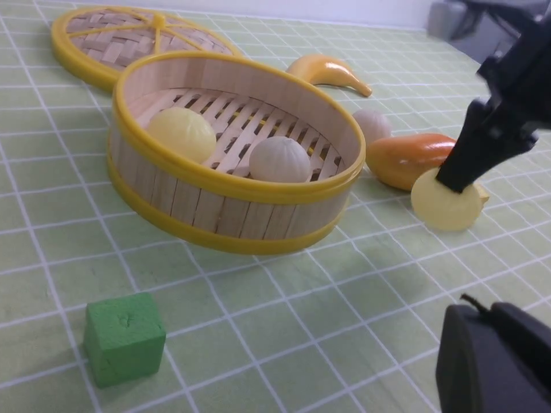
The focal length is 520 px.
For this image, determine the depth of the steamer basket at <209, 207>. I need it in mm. It's 374 mm away.
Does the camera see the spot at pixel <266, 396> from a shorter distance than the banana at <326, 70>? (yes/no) Yes
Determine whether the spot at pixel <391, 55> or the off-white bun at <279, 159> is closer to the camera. The off-white bun at <279, 159>, it seems.
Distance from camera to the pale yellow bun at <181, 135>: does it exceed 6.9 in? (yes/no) Yes
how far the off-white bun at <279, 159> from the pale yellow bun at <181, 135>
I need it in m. They're about 0.078 m apart.
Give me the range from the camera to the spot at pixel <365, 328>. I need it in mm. It's about 373 mm away.
